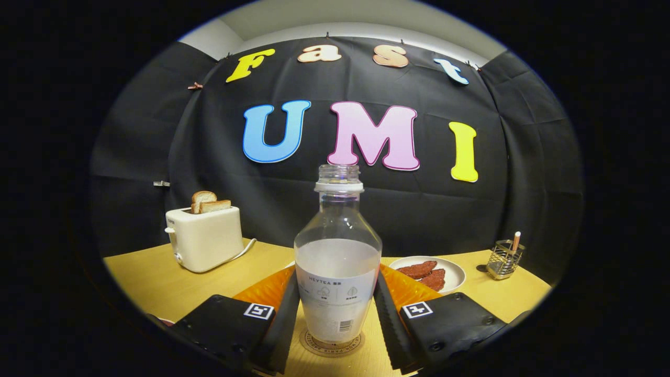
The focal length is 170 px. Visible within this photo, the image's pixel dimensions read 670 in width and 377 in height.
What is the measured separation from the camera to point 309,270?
95 mm

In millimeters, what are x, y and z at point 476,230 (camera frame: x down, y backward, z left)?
(175, -561, -595)

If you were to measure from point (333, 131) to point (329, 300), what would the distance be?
0.616 metres

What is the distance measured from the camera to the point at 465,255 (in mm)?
437

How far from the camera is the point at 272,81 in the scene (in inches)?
24.16

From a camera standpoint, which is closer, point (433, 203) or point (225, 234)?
point (225, 234)

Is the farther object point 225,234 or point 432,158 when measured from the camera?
point 432,158

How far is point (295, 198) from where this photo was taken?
0.622 meters

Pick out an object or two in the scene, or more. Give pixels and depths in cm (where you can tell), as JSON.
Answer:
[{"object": "cream toaster", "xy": [204, 238], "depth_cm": 29.9}, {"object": "clear plastic bottle", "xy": [337, 246]}, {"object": "small wire holder", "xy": [503, 260]}, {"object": "white plate", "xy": [456, 272], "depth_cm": 31.1}, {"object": "yellow table", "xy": [157, 283]}, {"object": "round brown coaster", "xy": [320, 347]}]

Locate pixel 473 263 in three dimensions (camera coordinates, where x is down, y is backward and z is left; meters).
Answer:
(0.243, -0.370, -0.417)

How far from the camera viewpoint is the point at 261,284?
98 mm

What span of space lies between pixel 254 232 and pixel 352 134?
1.974ft

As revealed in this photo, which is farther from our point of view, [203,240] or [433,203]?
[433,203]

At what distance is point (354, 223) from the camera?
0.103 metres

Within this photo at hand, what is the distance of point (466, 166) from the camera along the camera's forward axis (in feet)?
1.822

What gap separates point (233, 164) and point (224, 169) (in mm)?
62

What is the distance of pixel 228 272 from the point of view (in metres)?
0.324

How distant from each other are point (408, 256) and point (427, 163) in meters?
0.416
